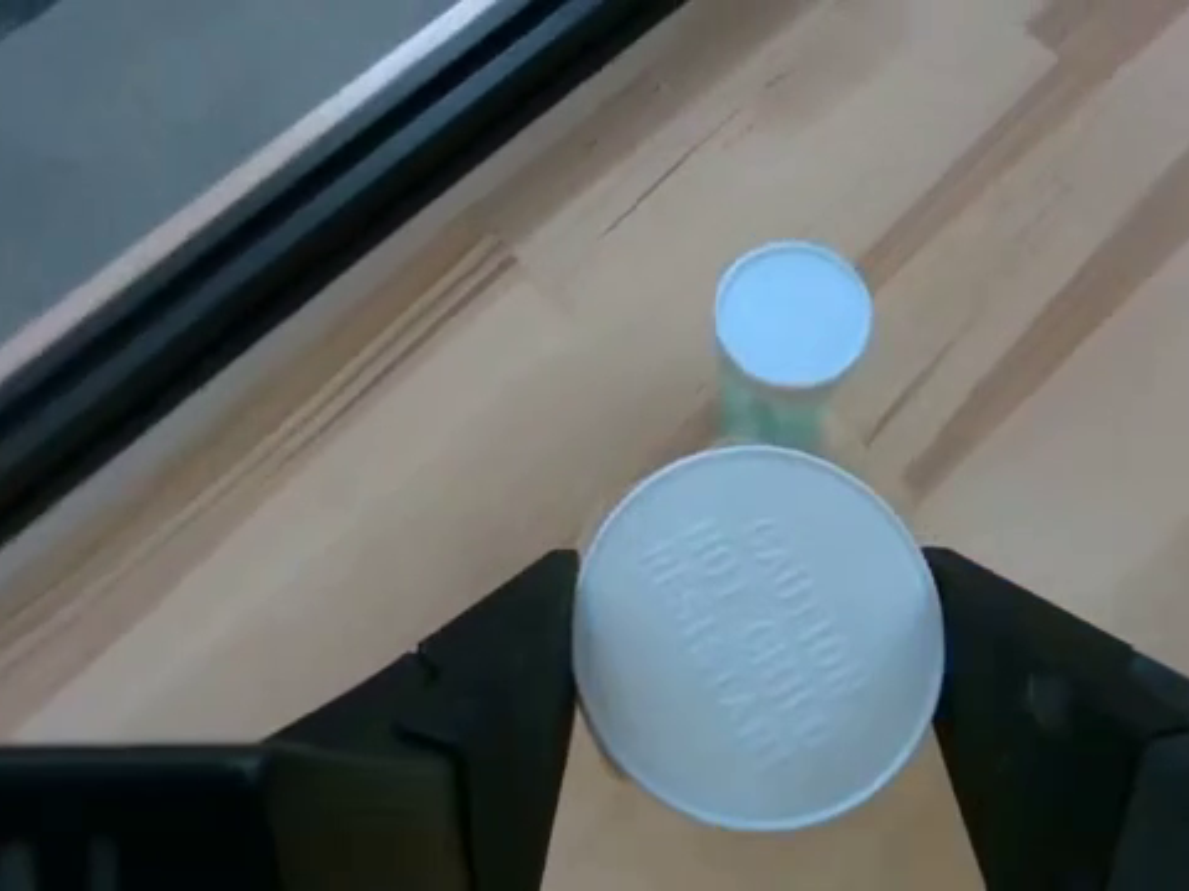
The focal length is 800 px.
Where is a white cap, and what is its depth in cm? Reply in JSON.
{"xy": [756, 627], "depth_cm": 9.2}
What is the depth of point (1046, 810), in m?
0.072
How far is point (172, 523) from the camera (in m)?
0.191
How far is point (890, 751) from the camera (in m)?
0.089
